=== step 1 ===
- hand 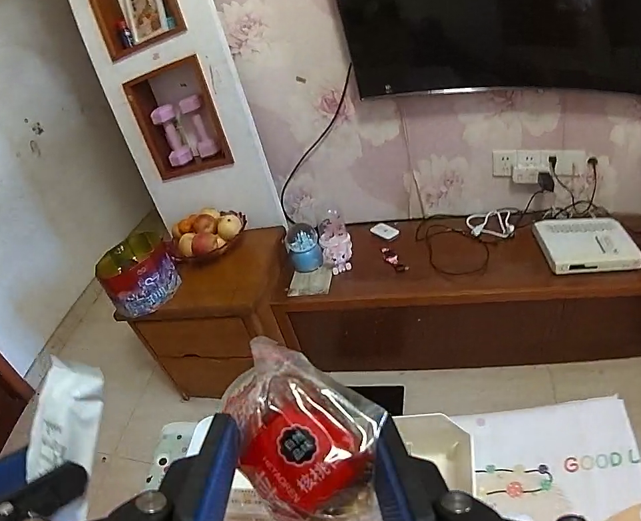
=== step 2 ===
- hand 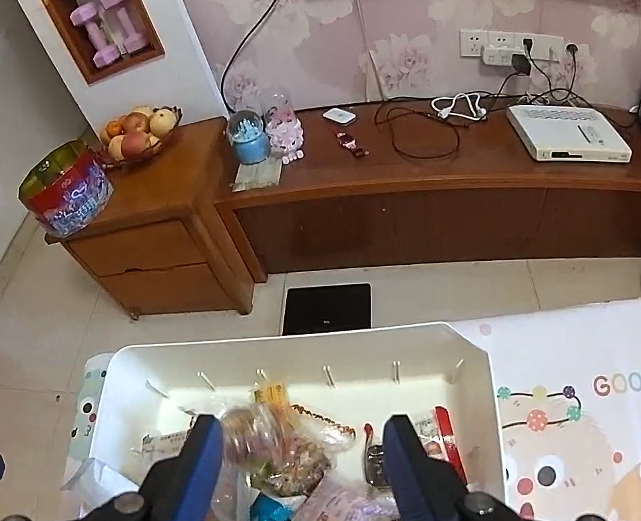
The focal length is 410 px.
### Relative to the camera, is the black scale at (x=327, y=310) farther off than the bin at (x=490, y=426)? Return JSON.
{"answer": true}

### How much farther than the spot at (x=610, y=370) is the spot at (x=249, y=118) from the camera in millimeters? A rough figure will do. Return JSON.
{"answer_mm": 742}

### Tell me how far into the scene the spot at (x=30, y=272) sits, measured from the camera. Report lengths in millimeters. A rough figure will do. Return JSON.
{"answer_mm": 1687}

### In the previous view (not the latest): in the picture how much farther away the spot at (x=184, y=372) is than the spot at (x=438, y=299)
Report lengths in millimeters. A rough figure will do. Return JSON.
{"answer_mm": 230}

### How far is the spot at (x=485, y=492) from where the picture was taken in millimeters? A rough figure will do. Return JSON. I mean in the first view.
{"answer_mm": 372}

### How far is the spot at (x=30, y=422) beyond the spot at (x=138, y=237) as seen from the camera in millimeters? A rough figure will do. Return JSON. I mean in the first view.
{"answer_mm": 267}

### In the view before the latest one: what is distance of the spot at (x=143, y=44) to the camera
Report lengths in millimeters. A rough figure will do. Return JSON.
{"answer_mm": 1044}

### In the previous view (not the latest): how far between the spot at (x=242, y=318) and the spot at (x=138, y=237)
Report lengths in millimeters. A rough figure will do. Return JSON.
{"answer_mm": 470}

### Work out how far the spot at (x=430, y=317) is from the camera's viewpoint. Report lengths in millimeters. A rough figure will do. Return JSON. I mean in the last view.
{"answer_mm": 1126}

